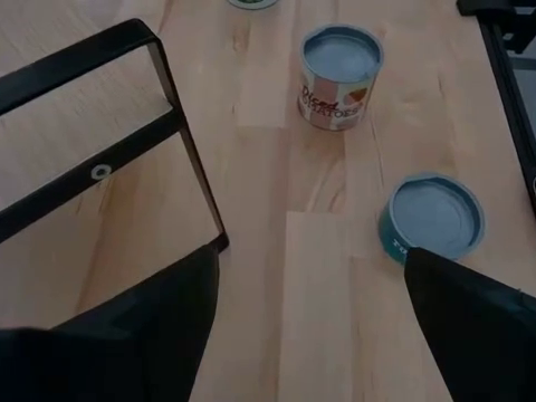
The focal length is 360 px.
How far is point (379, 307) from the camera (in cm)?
24.6
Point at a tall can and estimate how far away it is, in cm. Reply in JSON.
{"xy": [343, 54], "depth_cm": 28.2}
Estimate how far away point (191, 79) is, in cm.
33.2
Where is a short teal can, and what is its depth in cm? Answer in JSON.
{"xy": [432, 219], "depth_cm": 24.7}
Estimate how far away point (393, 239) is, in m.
0.249
